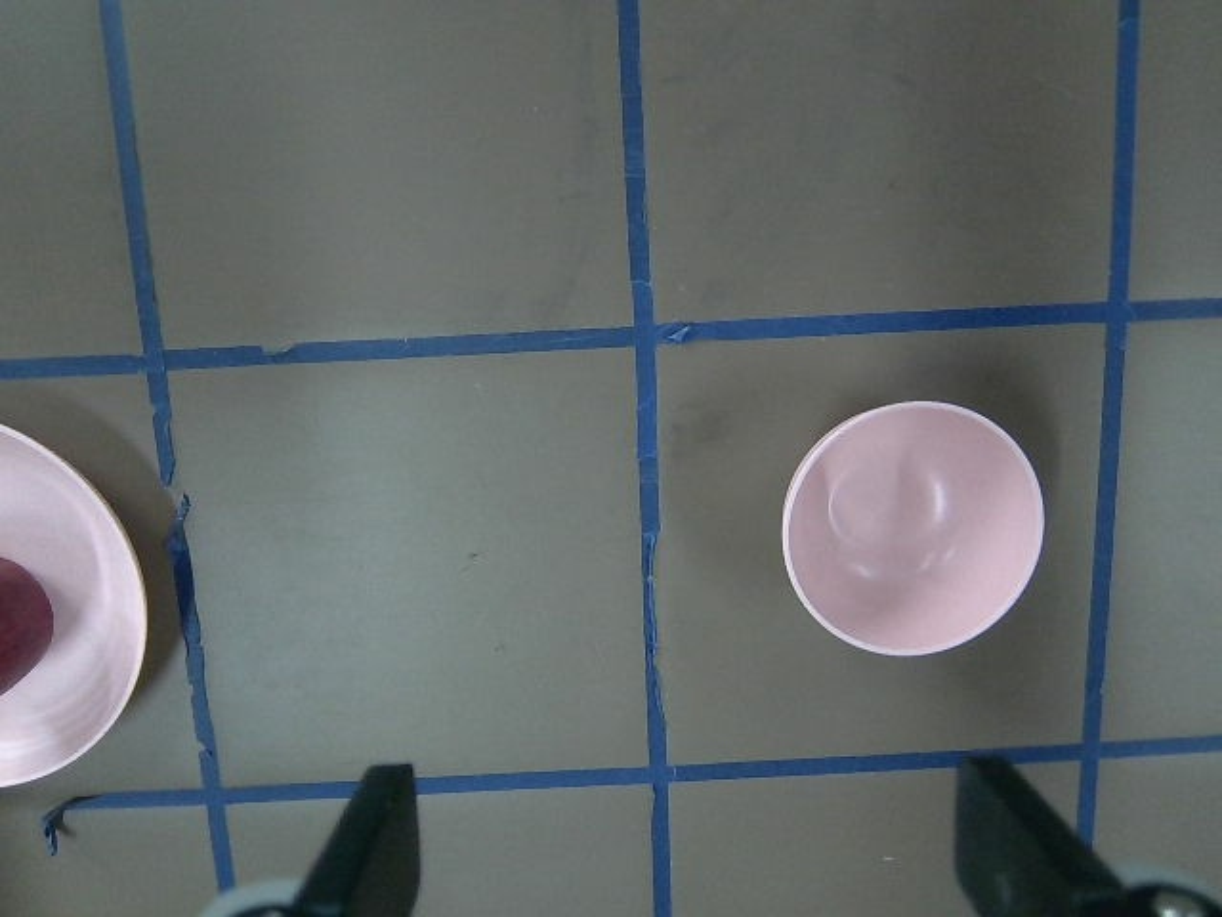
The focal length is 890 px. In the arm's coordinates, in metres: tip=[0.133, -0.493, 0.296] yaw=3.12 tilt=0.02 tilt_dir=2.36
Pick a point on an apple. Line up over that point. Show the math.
Apple: at (27, 625)
Where the gripper would land: (633, 505)
Gap right in the image ≈ -0.301 m
Gap up in the image ≈ -0.048 m
Image right, in the arm's axes = (cos(yaw), sin(yaw)) = (cos(3.12), sin(3.12)) = (-1.000, 0.022)
Image up, in the arm's axes = (-sin(yaw), cos(yaw)) = (-0.022, -1.000)
Move = gap right × image right + gap up × image up = -0.301 × (-1.000, 0.022) + (-0.048) × (-0.022, -1.000) = (0.302, 0.041) m
New position = tip + move = (0.133, -0.493) + (0.302, 0.041) = (0.435, -0.452) m
Distance to move = √(0.302² + 0.041²) = 0.305 m
Lined up before the move (within 0.02 m)? 0.305 ≥ 0.02, so no
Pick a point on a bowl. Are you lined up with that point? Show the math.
Bowl: at (913, 505)
Where the gripper would land: (633, 505)
Gap right in the image ≈ 0.142 m
Gap up in the image ≈ -0.003 m
Image right, in the arm's axes = (cos(yaw), sin(yaw)) = (cos(3.12), sin(3.12)) = (-1.000, 0.022)
Image up, in the arm's axes = (-sin(yaw), cos(yaw)) = (-0.022, -1.000)
Move = gap right × image right + gap up × image up = 0.142 × (-1.000, 0.022) + (-0.003) × (-0.022, -1.000) = (-0.142, 0.006) m
New position = tip + move = (0.133, -0.493) + (-0.142, 0.006) = (-0.009, -0.487) m
Distance to move = √((-0.142)² + 0.006²) = 0.142 m
Lined up (within 0.02 m)? 0.142 ≥ 0.02, so no
